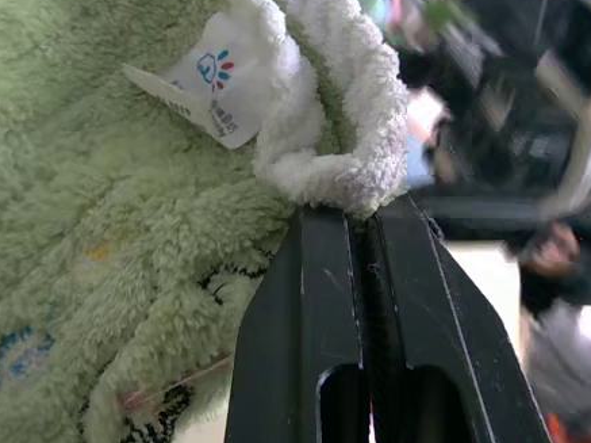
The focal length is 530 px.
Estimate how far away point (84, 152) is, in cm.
12.0
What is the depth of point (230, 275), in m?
0.089
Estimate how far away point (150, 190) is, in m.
0.113
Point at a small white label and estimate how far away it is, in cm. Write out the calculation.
Position in the image: (215, 86)
Edge pixels: (180, 114), (240, 28)
Span in the image = sqrt((240 - 180)^2 + (114 - 28)^2) = 105 px
True span ≈ 2.3 cm
Depth = focal length * true span / span in the image = 530 * 2.3 / 105 = 11.6 cm
